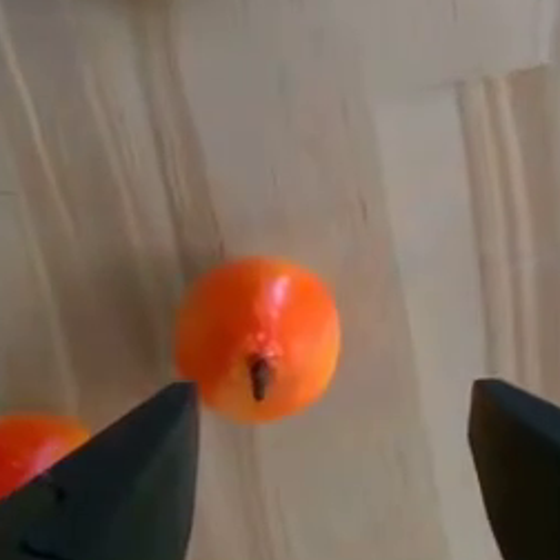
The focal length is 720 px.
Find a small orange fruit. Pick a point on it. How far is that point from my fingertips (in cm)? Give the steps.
Where the fingertips would meet: at (348, 405), depth: about 10.9 cm
Small orange fruit: at (256, 325), depth: about 13.4 cm
Ahead = object depth - fingertip depth = 13.4 - 10.9 = 2.5 cm
Right of the fingertips: about -1.5 cm
Down from the fingertips: about -1.1 cm
Distance = sqrt(ahead^2 + right^2 + down^2) = sqrt(2.5^2 + (-1.5)^2 + (-1.1)^2) = 3.1 cm
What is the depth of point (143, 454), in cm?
7.9
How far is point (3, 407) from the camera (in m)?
0.147
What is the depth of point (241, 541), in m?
0.154
